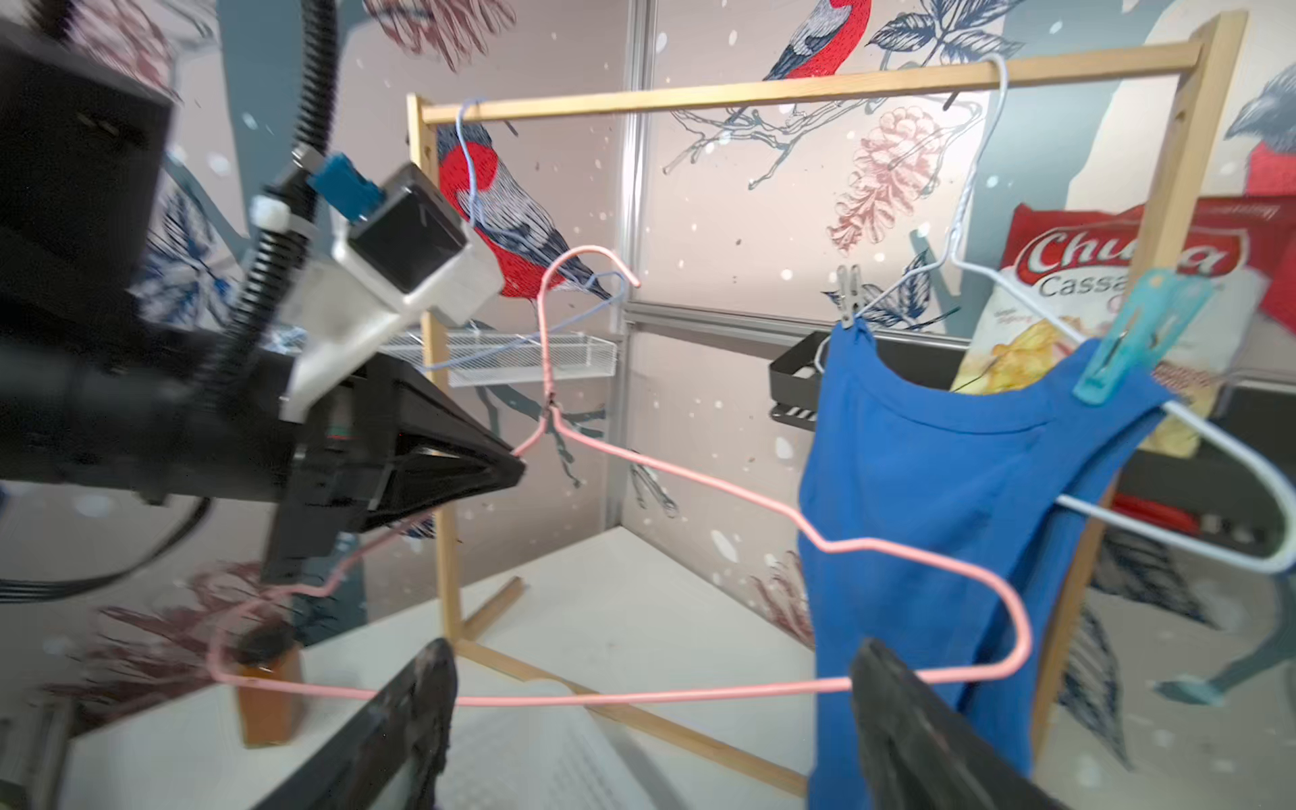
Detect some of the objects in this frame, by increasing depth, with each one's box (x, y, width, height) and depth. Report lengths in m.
1. teal plastic clothespin: [1074, 268, 140, 137], 0.185 m
2. blue tank top: [799, 327, 371, 483], 0.257 m
3. white plastic basket: [436, 681, 217, 129], 0.403 m
4. orange bottle: [232, 619, 72, 129], 0.442 m
5. white wire shelf basket: [381, 329, 236, 58], 0.691 m

